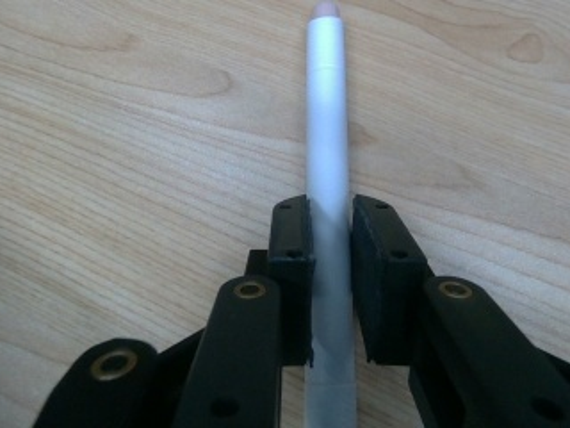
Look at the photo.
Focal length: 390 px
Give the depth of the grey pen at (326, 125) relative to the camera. About 10.4 centimeters
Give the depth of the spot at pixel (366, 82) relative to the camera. About 13.3 centimeters
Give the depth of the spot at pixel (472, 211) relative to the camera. About 11.6 centimeters
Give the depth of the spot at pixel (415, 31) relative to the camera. About 14.0 centimeters
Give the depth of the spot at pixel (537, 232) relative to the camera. About 11.4 centimeters
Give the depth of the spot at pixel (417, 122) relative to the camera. About 12.7 centimeters
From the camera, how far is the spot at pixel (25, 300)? About 11.0 centimeters
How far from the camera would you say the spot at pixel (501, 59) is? About 13.5 centimeters
